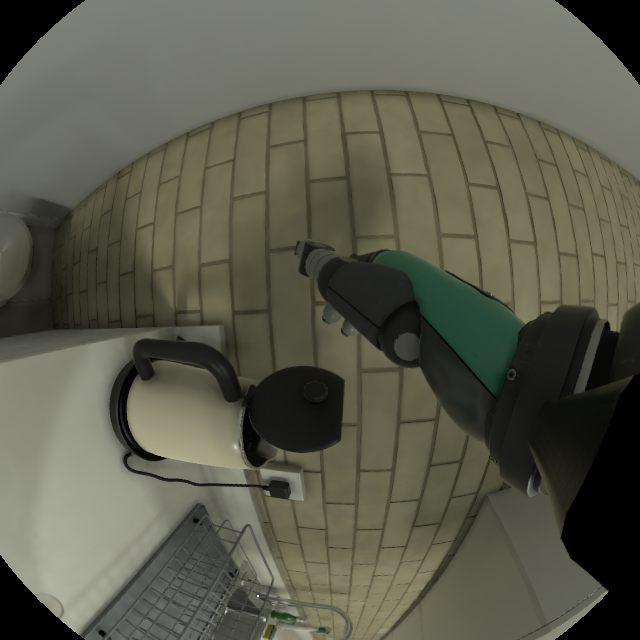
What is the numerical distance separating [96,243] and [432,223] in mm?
853

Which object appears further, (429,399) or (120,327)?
(120,327)

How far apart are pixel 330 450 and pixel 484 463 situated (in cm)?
32.9

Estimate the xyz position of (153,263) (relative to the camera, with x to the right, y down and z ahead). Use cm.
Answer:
(-36.1, -12.3, 42.2)

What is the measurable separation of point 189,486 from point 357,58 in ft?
2.88

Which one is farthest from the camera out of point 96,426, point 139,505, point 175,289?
point 175,289

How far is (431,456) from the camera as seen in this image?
0.37 meters

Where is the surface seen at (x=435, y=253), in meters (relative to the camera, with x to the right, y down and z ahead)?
(0.182, -0.105, 0.337)

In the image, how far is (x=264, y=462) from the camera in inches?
10.97

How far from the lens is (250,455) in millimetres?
300

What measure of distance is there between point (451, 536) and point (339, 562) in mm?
322

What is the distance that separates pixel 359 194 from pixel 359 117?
175 millimetres

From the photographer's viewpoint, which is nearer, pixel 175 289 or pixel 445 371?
pixel 445 371

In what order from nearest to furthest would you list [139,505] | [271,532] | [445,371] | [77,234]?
[445,371] → [139,505] → [271,532] → [77,234]

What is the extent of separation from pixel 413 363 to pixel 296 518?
57.6 centimetres

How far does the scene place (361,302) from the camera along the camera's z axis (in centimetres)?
10.8

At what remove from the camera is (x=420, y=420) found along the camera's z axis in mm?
367

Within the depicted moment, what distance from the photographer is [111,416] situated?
0.739 ft

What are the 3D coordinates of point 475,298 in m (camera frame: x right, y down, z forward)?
(0.058, -0.008, 0.076)

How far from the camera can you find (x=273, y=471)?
0.39 m

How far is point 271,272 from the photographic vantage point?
0.38 m

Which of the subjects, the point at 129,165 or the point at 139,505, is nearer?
the point at 139,505

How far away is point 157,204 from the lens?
0.41 meters
